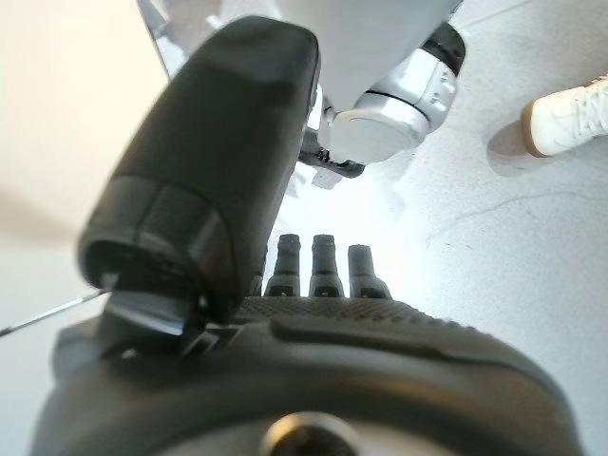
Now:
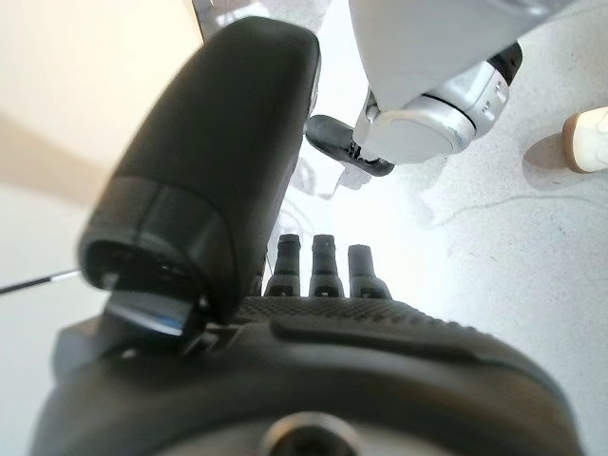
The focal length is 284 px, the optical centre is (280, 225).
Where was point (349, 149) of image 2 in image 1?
[319, 154]
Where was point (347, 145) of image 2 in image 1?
[316, 150]
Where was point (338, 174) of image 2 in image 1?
[311, 177]
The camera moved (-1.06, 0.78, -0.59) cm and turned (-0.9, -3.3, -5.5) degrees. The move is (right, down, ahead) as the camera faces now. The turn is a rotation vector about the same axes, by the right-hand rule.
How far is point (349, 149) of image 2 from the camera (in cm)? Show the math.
Same point in image 1: (319, 154)
Lens distortion: small
Corrected for the turn = (319, 154) rotated by (0.9, 3.3, 5.5) degrees = (343, 153)
Disparity in x = 343 - 349 = -6 px, too small to triangulate
Depth: about 54.3 cm
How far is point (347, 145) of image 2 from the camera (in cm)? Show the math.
Same point in image 1: (316, 150)
Lens distortion: small
Corrected for the turn = (316, 150) rotated by (0.9, 3.3, 5.5) degrees = (340, 149)
Disparity in x = 340 - 347 = -7 px, too small to triangulate
Depth: about 54.1 cm
